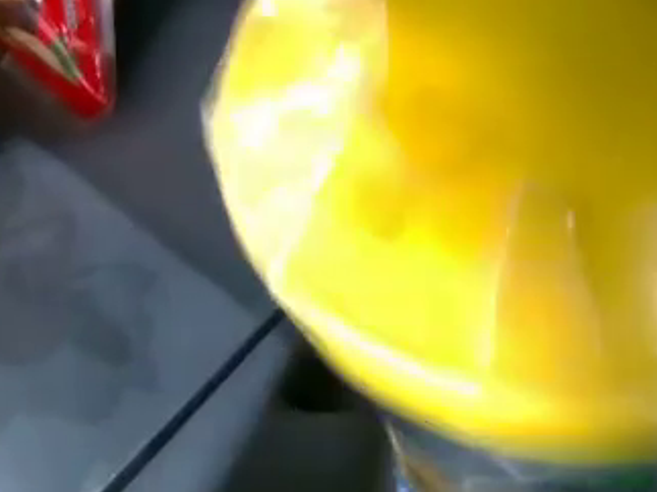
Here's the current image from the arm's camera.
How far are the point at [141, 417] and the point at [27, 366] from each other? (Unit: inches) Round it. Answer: 2
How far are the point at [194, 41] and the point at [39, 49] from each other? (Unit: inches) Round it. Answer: 3
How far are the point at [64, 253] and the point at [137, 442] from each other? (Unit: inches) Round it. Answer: 4
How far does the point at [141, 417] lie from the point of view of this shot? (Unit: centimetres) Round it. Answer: 28
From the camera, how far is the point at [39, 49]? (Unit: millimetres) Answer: 363
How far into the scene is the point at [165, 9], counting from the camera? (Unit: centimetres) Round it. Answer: 40
